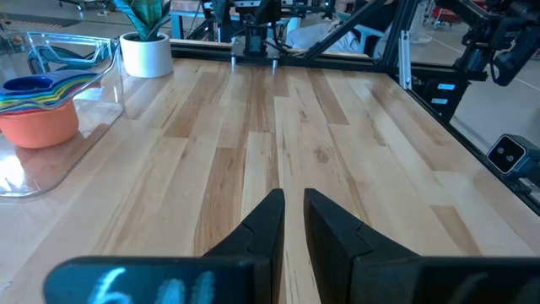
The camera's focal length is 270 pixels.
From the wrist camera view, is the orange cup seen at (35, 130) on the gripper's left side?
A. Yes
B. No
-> A. Yes
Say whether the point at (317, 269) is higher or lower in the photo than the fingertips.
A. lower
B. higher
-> A. lower
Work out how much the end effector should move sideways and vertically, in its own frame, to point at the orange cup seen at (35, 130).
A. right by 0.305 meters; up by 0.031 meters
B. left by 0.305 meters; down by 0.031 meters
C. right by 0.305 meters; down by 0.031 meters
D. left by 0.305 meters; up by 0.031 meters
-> B. left by 0.305 meters; down by 0.031 meters
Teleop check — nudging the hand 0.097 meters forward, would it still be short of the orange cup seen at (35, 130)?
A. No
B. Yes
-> B. Yes
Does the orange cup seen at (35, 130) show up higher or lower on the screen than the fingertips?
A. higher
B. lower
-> A. higher
